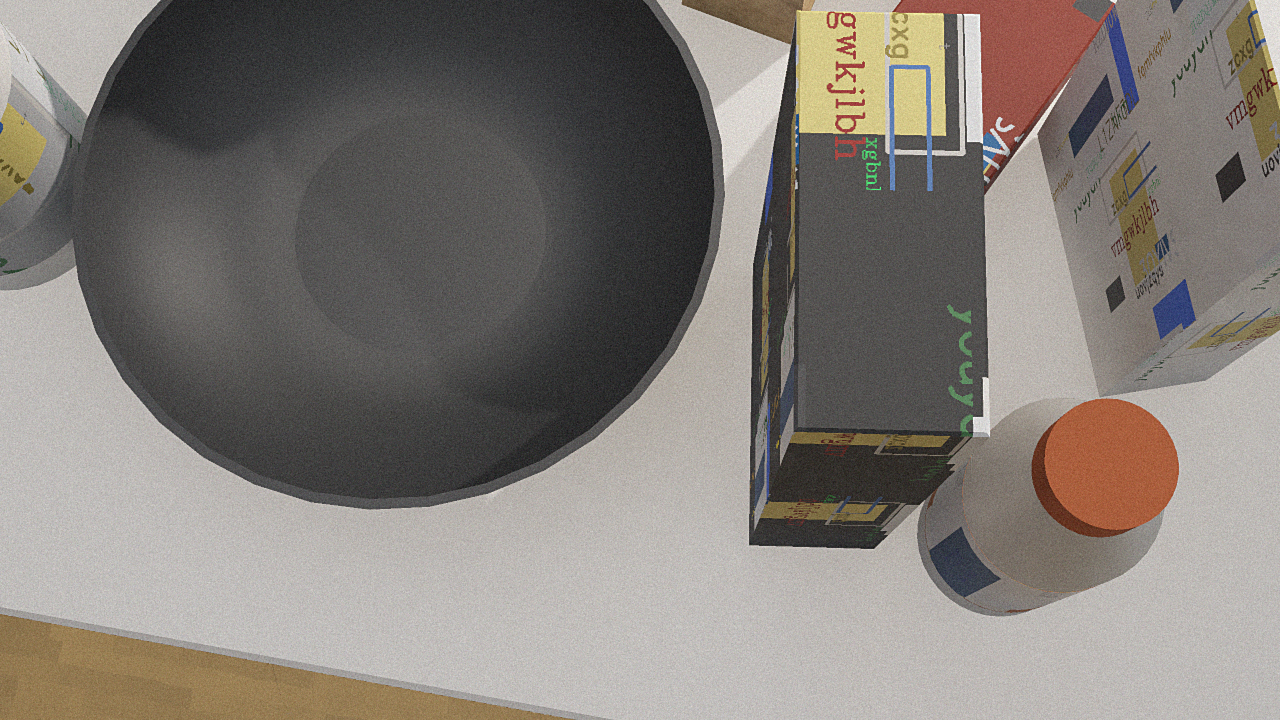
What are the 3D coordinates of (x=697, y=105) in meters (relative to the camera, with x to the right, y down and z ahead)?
(0.017, -0.076, 0.453)

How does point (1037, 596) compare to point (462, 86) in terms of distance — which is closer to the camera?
point (1037, 596)

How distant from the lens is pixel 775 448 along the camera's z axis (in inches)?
13.76

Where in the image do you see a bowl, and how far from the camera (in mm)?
(396, 233), 488 mm

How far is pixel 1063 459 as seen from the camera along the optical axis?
34.3cm

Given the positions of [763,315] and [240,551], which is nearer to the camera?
[763,315]

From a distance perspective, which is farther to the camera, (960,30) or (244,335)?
(244,335)

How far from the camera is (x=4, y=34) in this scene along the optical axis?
0.420m

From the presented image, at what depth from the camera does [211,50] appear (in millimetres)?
478

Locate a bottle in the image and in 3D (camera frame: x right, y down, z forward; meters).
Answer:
(1049,505), at (0.094, 0.033, 0.349)

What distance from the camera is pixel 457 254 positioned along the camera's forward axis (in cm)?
48.6

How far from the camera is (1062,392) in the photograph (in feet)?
1.560

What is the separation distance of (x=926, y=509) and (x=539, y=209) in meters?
0.154

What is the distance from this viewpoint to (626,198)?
0.479 metres

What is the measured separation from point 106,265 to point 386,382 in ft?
0.294

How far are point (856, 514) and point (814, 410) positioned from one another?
10.7 centimetres

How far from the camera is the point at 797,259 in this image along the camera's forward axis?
11.98 inches

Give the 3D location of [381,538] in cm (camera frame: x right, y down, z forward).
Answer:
(-7.9, 5.5, 46.8)

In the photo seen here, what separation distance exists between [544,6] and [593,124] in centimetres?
4.0
